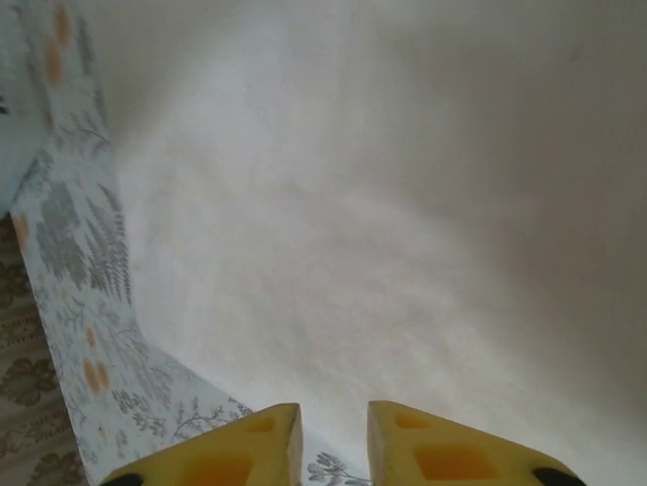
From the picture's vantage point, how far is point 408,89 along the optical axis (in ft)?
0.486

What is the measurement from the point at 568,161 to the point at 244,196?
0.146m

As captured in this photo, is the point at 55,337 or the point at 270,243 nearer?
the point at 270,243

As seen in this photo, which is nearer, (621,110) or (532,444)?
(621,110)

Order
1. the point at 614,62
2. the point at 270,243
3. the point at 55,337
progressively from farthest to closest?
the point at 55,337 → the point at 270,243 → the point at 614,62

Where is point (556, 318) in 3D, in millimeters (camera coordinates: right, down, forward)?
(69, 22, 128)

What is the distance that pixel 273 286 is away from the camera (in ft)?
0.712

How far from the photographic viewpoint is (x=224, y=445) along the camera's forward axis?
0.071 metres

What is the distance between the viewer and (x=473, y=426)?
0.154m

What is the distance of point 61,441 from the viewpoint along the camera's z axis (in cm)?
61.6

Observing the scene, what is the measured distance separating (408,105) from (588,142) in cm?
5.7

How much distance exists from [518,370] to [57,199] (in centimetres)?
43.2

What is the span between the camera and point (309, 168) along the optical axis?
186mm

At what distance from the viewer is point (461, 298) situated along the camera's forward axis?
14.9 cm

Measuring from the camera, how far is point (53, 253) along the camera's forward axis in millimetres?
462

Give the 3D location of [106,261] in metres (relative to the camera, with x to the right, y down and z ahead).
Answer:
(-0.179, 0.015, 0.364)

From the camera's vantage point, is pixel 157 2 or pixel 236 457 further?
pixel 157 2

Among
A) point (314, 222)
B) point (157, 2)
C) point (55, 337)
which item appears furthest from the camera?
point (55, 337)

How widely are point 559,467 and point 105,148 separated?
13.32 inches

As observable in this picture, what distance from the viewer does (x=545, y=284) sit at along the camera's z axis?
12.9cm

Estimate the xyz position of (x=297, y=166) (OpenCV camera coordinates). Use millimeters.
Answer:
(-11, -33, 191)

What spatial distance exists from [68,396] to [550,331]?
59.0 centimetres

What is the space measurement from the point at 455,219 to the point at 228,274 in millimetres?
138
